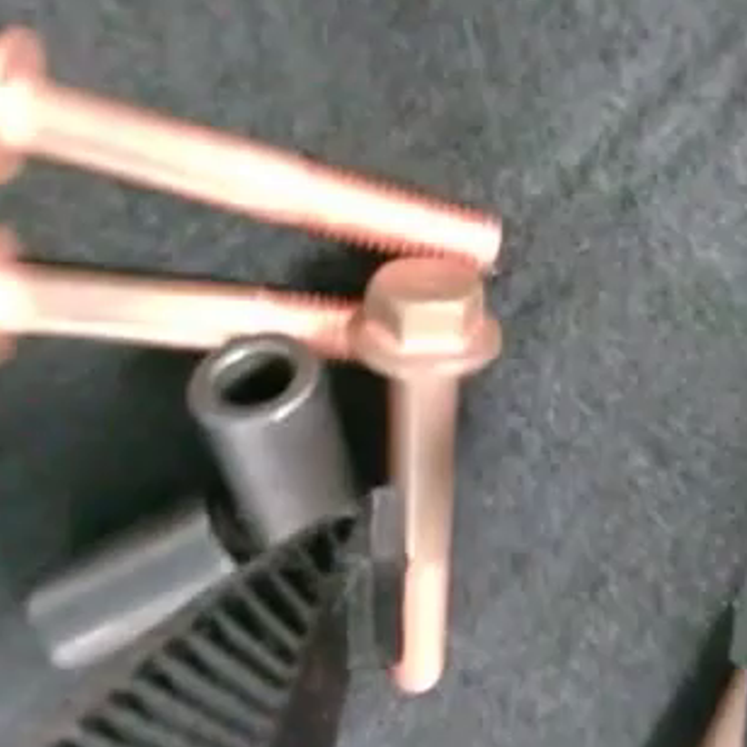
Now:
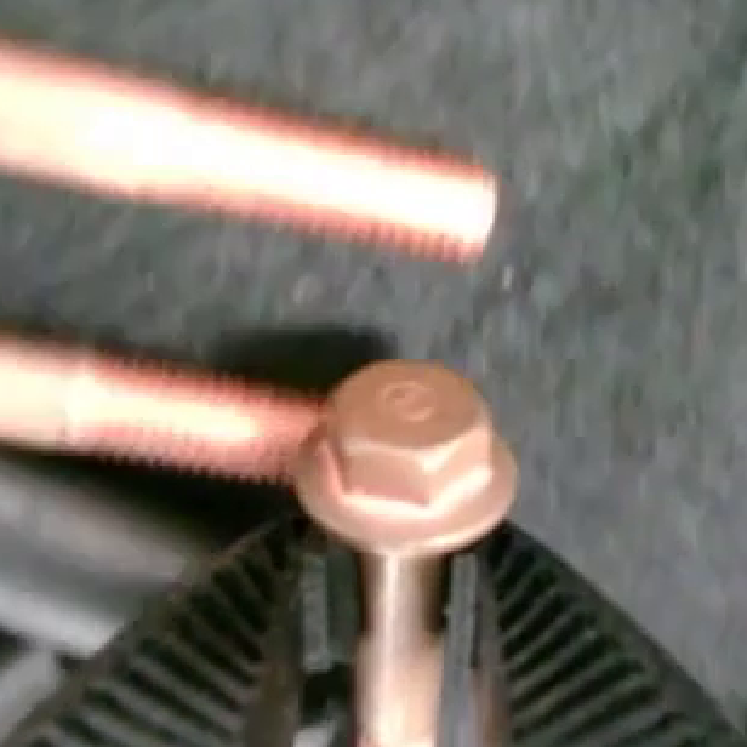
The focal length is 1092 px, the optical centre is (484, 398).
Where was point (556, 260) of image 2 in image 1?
[526, 258]
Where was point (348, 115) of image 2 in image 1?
[382, 161]
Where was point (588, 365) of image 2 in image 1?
[553, 338]
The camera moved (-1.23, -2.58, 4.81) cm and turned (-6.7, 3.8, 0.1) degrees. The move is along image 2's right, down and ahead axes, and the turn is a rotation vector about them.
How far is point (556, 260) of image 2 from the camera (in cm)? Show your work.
Match in image 1: (526, 258)
Lens distortion: small
Without the rotation = (526, 258) rotated by (6.7, -3.8, -0.1) degrees = (453, 126)
Parallax in y = 126 − 260 = -134 px
Pixels from centre = 126 − 398 = -272 px
Depth = (focal length × move down − pixels from centre × move ahead) / parallax = (1092 × (-2.58) − (-272) × 4.81) / (-134) = (-2817.36 − (-1308.32)) / (-134) = -1509.04 / (-134) = 11.3 cm
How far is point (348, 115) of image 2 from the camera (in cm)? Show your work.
Match in image 1: (382, 161)
Lens distortion: small
Without the rotation = (382, 161) rotated by (6.7, -3.8, -0.1) degrees = (303, 21)
Parallax in y = 21 − 115 = -94 px
Pixels from centre = 21 − 398 = -377 px
Depth = (focal length × move down − pixels from centre × move ahead) / parallax = (1092 × (-2.58) − (-377) × 4.81) / (-94) = (-2817.36 − (-1813.37)) / (-94) = -1003.99 / (-94) = 10.7 cm
